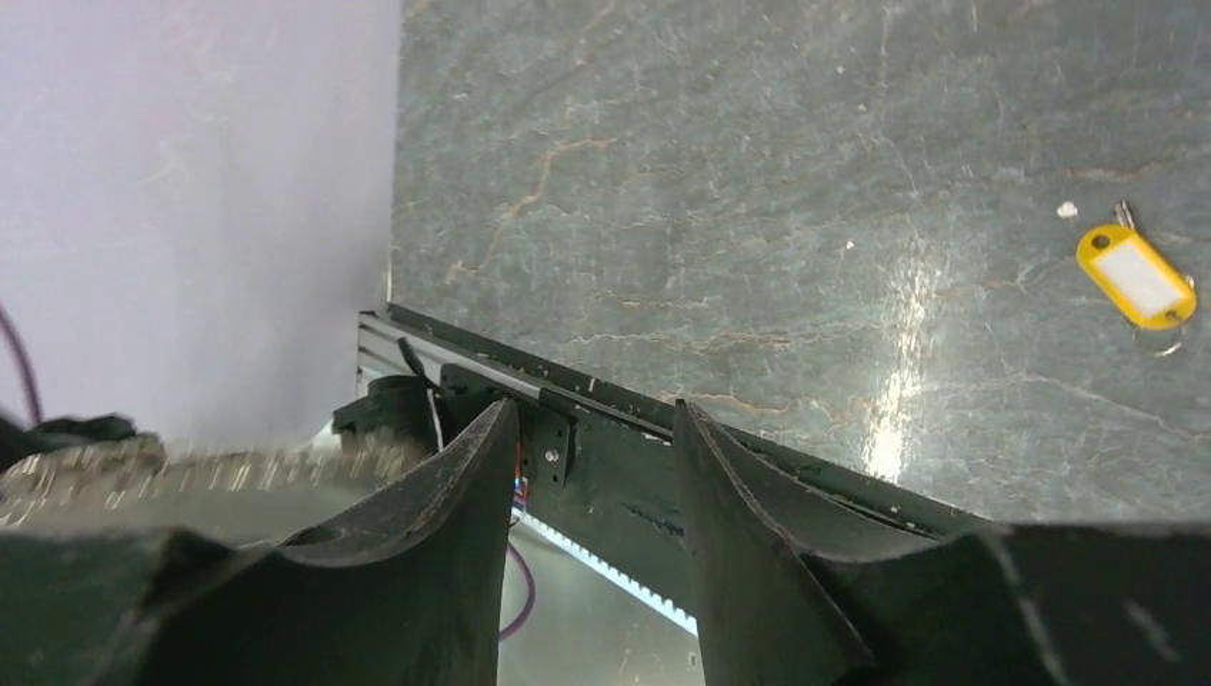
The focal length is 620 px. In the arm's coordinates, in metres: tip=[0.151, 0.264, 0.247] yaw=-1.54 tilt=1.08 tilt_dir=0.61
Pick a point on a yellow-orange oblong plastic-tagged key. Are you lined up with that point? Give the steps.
Yellow-orange oblong plastic-tagged key: pixel (1150, 292)
Spot straight below the gripper: (929, 358)
Gap right in the image: about 0.085 m
Gap up in the image: about 0.032 m
Image right, in the arm's axes = (cos(yaw), sin(yaw)) = (cos(-1.54), sin(-1.54)) = (0.031, -1.000)
Image up, in the arm's axes = (-sin(yaw), cos(yaw)) = (1.000, 0.031)
Move = gap right * image right + gap up * image up = 0.085 * (0.031, -1.000) + 0.032 * (1.000, 0.031) = (0.035, -0.084) m
Target = tip + move = (0.151, 0.264) + (0.035, -0.084) = (0.186, 0.180) m
Length of the move = sqrt(0.035^2 + (-0.084)^2) = 0.091 m
Lined up (within 0.02 m)? 0.091 >= 0.02, so no
